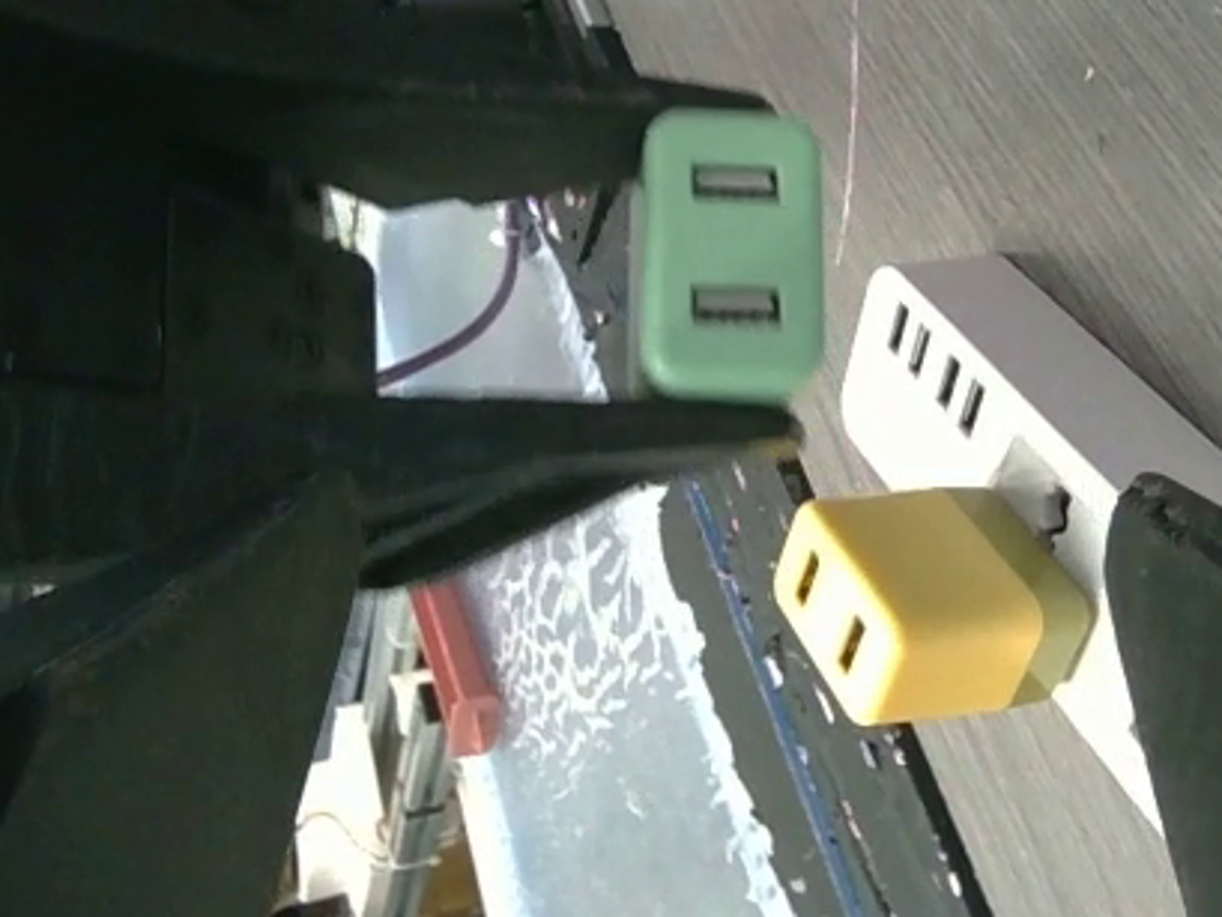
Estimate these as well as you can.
Prompt: Which sits closer to the camera, the glossy yellow plug or the white power strip, in this frame?
Response: the glossy yellow plug

Prompt: Width of the glossy yellow plug please. Roughly is fine.
Response: roughly 2 inches

